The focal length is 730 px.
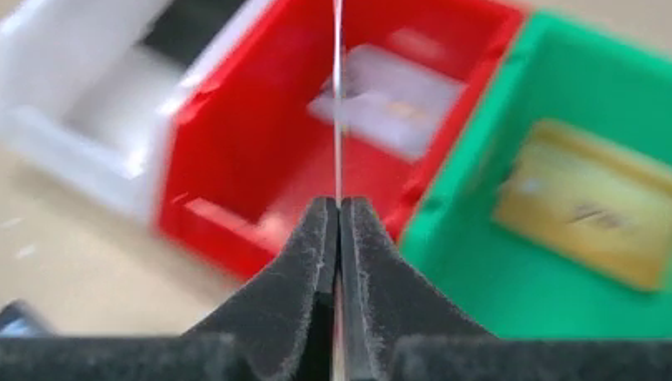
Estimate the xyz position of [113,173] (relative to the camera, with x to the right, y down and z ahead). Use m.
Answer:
(-0.111, -0.009, 0.364)

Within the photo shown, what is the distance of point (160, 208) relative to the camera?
35.4 cm

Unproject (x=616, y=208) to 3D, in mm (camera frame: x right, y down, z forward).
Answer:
(146, 9, 374)

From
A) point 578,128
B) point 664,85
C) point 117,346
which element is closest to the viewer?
point 117,346

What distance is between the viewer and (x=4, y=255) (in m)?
0.397

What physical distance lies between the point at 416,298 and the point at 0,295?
0.351 m

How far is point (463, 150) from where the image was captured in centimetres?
31.7

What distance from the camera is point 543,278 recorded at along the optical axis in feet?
1.211

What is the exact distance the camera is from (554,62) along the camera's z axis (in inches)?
14.47

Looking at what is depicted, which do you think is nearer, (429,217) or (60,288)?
(429,217)

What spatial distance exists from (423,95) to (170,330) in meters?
0.193

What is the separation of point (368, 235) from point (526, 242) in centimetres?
27.9

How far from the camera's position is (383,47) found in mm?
425

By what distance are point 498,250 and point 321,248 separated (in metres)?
0.280

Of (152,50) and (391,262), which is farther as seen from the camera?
(152,50)

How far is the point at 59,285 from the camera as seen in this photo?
0.386m

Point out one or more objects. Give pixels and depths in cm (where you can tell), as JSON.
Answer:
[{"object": "gold card", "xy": [592, 200], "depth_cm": 37.6}, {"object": "white bin", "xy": [77, 82], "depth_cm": 42.7}, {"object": "red bin", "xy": [228, 177], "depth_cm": 38.3}, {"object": "pale card", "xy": [383, 100], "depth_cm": 42.5}, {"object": "credit card", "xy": [336, 59]}, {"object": "green bin", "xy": [494, 277], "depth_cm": 37.1}]

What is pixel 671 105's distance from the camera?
34.5 centimetres
